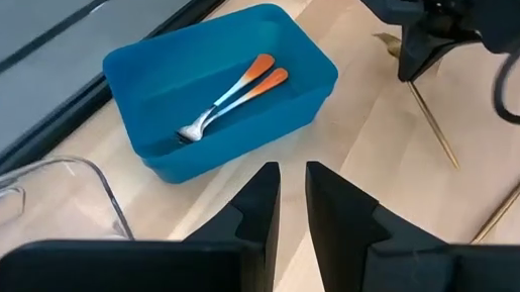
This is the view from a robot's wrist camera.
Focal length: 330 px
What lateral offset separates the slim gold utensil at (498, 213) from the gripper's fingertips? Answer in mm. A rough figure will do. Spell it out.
Two hundred two millimetres to the right

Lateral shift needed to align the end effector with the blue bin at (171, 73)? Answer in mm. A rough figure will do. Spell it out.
One hundred seven millimetres to the left

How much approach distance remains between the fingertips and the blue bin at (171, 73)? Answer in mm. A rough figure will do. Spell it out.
Two hundred fifty millimetres

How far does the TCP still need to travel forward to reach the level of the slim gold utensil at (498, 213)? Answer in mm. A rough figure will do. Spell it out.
One hundred forty-seven millimetres

